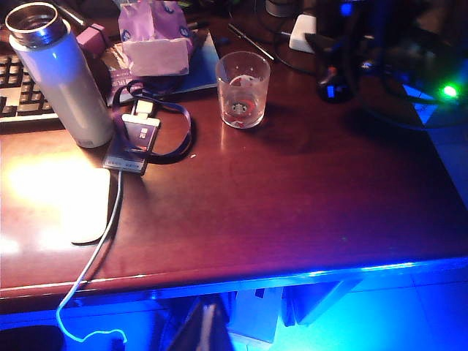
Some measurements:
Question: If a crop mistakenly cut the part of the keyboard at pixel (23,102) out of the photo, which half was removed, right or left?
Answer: left

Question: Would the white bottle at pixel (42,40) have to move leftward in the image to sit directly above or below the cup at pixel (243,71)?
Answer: no

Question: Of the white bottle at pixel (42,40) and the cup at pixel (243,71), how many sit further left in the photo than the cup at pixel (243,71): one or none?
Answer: one

